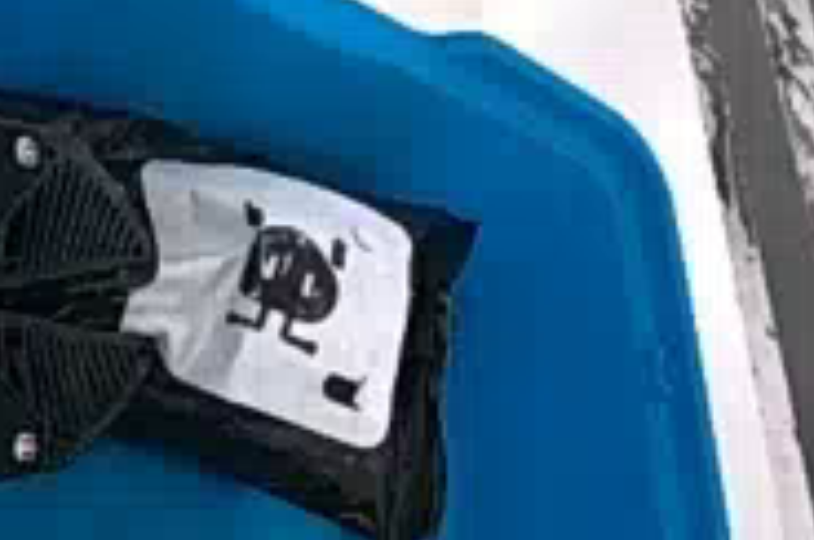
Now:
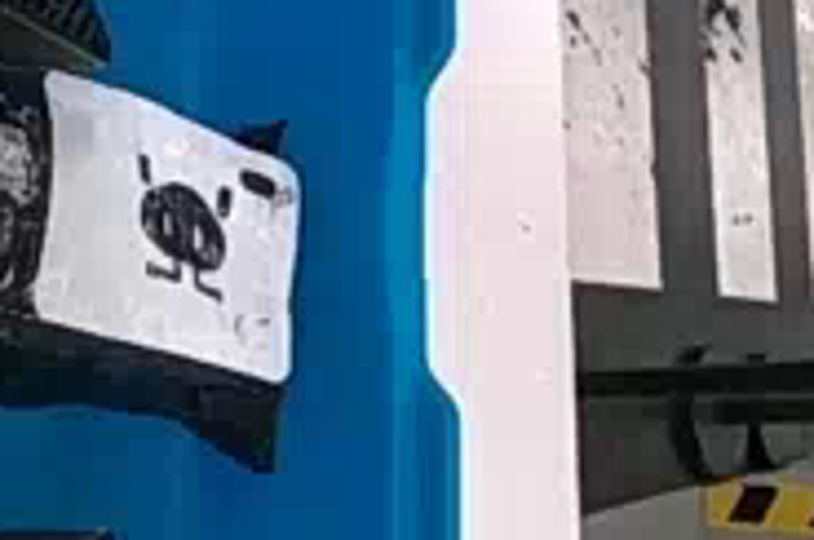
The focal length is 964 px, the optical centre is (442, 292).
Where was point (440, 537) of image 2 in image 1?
out of view
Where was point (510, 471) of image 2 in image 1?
out of view
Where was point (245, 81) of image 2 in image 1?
out of view
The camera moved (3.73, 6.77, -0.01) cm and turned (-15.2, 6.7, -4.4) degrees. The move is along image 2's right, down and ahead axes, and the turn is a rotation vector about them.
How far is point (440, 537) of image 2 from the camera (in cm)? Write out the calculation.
Same point in image 1: out of view, so can't triangulate
Depth by eye: about 23.2 cm
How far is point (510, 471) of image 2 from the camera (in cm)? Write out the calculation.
Same point in image 1: out of view, so can't triangulate
Depth by eye: about 38.0 cm
